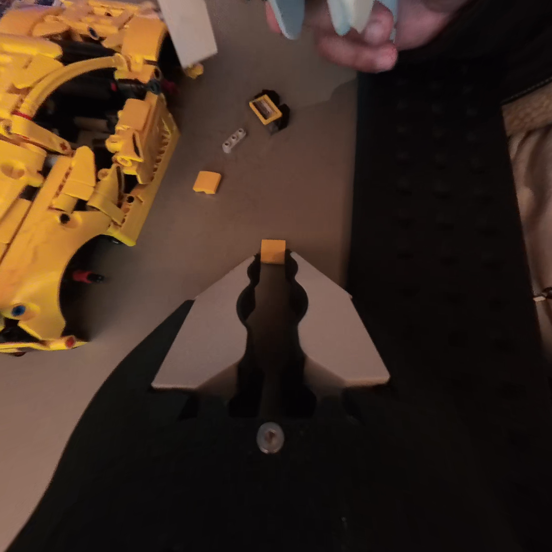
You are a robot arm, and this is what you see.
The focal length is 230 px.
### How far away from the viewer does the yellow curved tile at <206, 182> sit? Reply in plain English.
The distance from the camera to the yellow curved tile at <206, 182> is 6.7 inches.

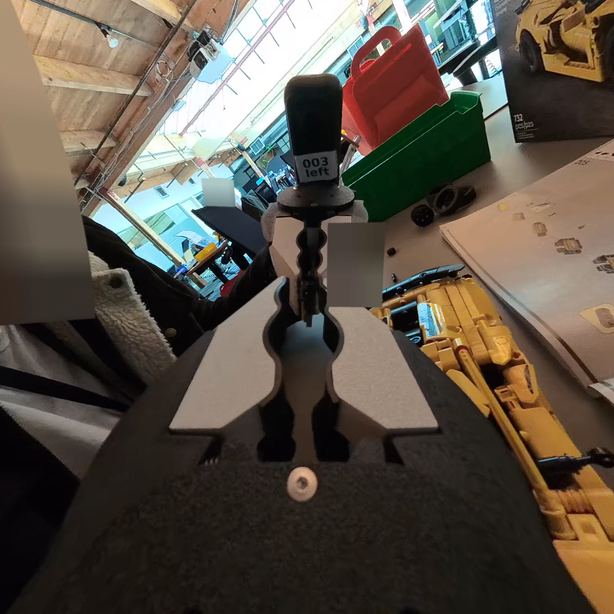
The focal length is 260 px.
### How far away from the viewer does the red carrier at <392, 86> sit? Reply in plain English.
The distance from the camera to the red carrier at <392, 86> is 33.2 inches.

